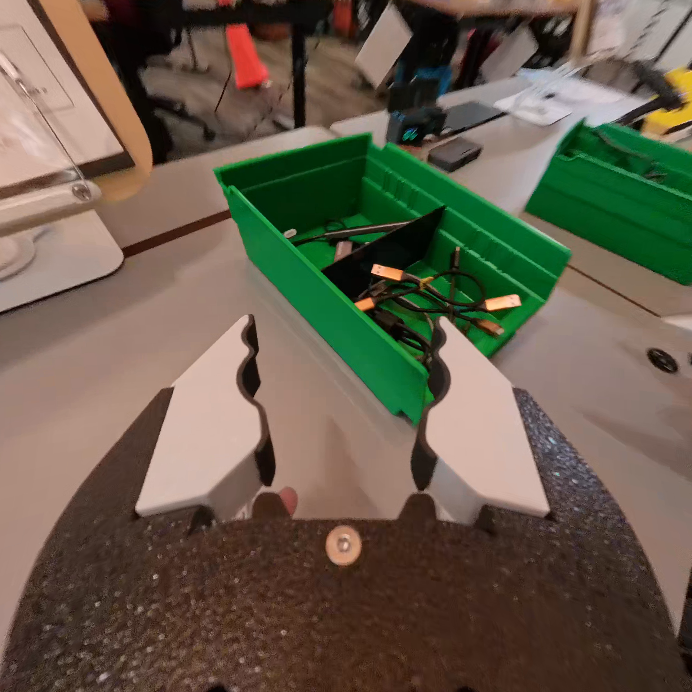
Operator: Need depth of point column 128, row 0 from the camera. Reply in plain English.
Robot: I'd say 107.4 cm.
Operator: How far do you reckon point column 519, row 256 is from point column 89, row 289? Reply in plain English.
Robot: It comes to 45.3 cm.
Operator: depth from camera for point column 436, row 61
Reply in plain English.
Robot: Point column 436, row 61 sits about 253.4 cm away.
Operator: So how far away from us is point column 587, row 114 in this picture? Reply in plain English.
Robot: Its depth is about 87.9 cm.
